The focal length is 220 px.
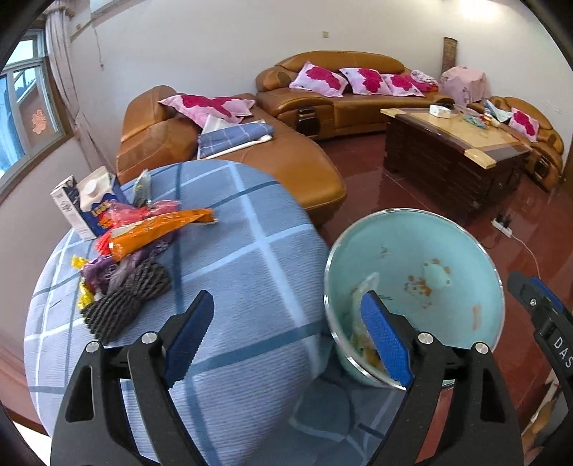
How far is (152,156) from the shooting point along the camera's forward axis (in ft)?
2.955

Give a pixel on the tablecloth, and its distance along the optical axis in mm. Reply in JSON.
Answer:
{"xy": [233, 272], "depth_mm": 212}

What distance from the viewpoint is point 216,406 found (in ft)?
0.396

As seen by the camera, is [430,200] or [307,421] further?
[430,200]

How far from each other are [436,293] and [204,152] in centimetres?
104.2

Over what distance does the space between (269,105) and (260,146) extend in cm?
97.0

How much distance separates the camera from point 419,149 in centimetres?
104.4

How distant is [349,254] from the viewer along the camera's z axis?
259 millimetres

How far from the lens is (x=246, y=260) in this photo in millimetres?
219

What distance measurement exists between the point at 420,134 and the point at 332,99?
0.923 m

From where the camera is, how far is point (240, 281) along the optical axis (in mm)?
203

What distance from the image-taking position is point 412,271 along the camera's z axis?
0.318 meters

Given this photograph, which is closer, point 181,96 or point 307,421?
point 307,421

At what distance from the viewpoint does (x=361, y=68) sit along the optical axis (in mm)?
1810

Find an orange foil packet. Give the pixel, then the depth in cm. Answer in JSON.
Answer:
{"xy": [154, 229], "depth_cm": 22.8}

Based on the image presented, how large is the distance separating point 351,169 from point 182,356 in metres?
1.579

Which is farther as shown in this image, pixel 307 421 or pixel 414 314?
pixel 414 314

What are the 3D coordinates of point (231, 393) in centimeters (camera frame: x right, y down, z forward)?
(-4.0, 11.5, 12.9)

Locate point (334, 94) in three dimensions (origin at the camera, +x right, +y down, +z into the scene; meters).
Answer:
(0.429, -1.275, 1.669)
